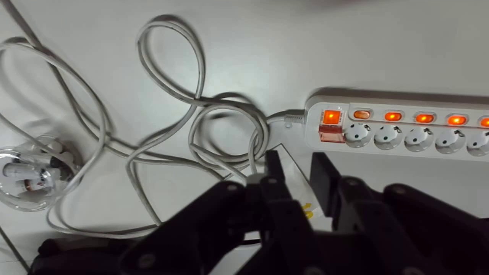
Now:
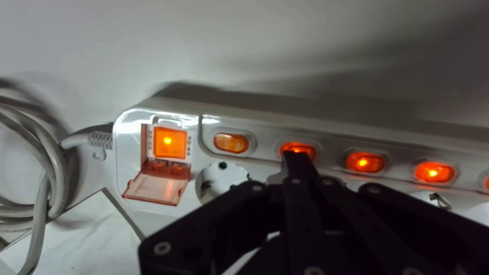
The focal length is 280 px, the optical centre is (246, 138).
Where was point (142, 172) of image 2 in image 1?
[319, 131]
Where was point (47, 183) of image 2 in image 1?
[253, 143]
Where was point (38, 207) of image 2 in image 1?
[251, 153]
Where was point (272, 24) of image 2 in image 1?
[376, 56]
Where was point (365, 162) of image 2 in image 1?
[424, 118]
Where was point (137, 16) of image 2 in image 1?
[309, 58]
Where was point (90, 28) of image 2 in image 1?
[285, 65]
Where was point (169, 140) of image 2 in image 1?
[331, 115]
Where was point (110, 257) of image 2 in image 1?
hidden
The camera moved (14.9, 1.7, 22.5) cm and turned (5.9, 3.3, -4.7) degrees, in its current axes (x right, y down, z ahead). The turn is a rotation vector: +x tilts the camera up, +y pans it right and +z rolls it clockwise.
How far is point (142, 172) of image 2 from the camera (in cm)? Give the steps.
In image 1: (319, 131)
Lens distortion: small
Corrected for the turn = (319, 131) rotated by (-5.9, -3.3, 4.7) degrees = (301, 165)
Parallax in x = 301 - 142 = 159 px
Pixels from centre = 301 - 246 = 55 px
Depth = (focal length * move right - pixels from centre * move ahead) / parallax = (280 * 14.9 - 55 * 22.5) / 159 = (4172 - 1237.5) / 159 = 2934.5 / 159 = 18.5 cm
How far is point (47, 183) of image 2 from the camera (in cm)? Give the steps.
In image 1: (253, 143)
Lens distortion: small
Corrected for the turn = (253, 143) rotated by (-5.9, -3.3, 4.7) degrees = (235, 172)
Parallax in x = 235 - 47 = 188 px
Pixels from centre = 235 - 246 = -11 px
Depth = (focal length * move right - pixels from centre * move ahead) / parallax = (280 * 14.9 - (-11) * 22.5) / 188 = (4172 - (-247.5)) / 188 = 4419.5 / 188 = 23.5 cm
